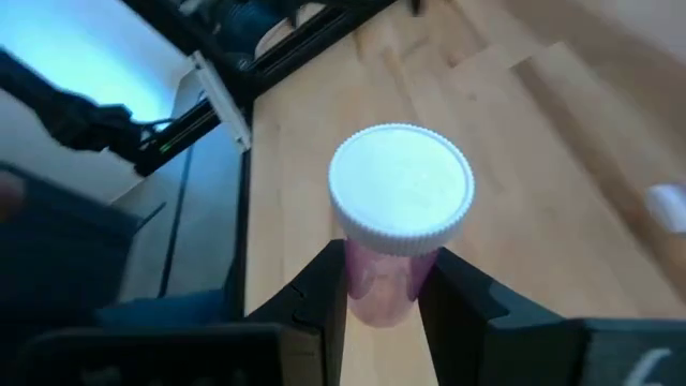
In reality, the white cap located at (401, 178) is 3 cm wide.
